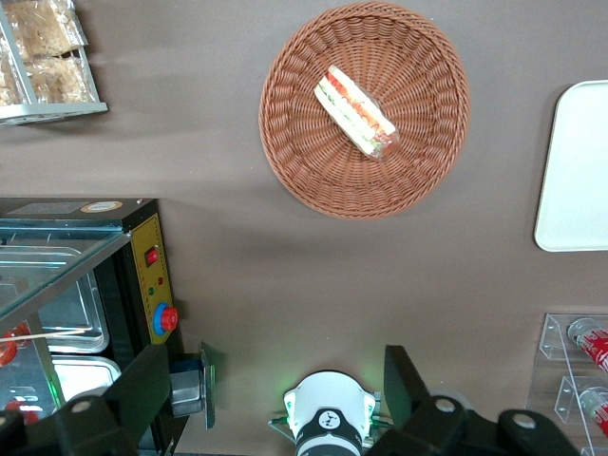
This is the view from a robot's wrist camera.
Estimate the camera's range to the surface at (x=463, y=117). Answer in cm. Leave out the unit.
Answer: 50.5
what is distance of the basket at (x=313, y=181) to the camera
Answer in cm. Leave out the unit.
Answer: 58.5
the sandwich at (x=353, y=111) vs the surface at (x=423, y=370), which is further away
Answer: surface at (x=423, y=370)
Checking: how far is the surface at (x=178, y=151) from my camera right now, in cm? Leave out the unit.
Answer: 60.9
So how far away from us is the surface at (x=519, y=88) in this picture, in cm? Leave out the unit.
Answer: 54.0
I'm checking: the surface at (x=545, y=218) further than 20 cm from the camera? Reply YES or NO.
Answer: YES.
